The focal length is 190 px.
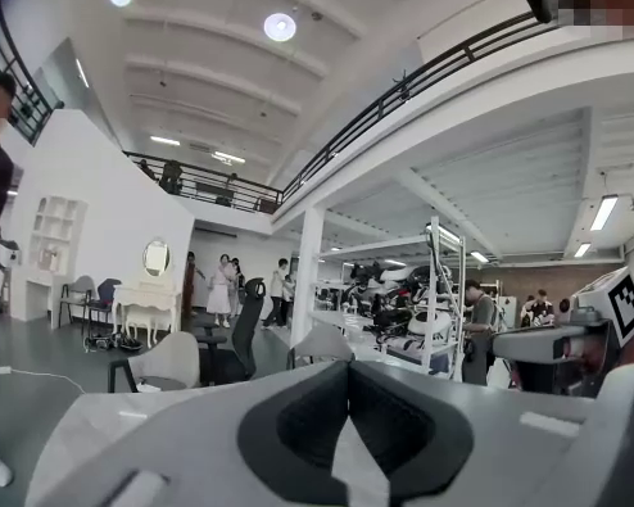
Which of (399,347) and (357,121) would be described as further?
(357,121)

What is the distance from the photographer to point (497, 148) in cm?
140.2

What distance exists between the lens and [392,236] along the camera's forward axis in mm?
4683

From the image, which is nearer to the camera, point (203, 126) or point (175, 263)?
point (175, 263)

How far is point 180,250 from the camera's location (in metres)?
3.000

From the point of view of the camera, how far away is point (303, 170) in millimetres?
4453

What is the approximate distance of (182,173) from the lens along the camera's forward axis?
4.685 metres

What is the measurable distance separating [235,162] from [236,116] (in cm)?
205.7

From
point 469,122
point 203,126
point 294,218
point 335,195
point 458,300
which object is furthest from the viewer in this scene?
point 203,126

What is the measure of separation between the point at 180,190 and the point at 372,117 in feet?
15.680

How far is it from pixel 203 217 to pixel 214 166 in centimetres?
372.3

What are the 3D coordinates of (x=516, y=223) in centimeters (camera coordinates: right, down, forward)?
(384.3, -66.9, 260.4)

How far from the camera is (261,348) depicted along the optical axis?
318.4 centimetres

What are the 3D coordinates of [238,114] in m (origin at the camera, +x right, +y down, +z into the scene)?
(-2.600, -4.381, 5.396)

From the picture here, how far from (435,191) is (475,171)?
63.4cm

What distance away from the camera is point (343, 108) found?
3630 mm

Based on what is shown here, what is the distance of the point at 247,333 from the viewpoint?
144.4cm

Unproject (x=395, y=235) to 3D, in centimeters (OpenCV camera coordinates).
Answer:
(201.8, -48.6, 470.9)

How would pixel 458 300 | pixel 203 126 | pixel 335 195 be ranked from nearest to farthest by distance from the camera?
pixel 458 300 < pixel 335 195 < pixel 203 126

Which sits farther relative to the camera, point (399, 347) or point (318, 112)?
point (318, 112)

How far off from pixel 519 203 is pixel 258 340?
529.6 cm

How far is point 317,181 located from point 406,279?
2030 millimetres

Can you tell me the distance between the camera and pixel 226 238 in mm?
5289
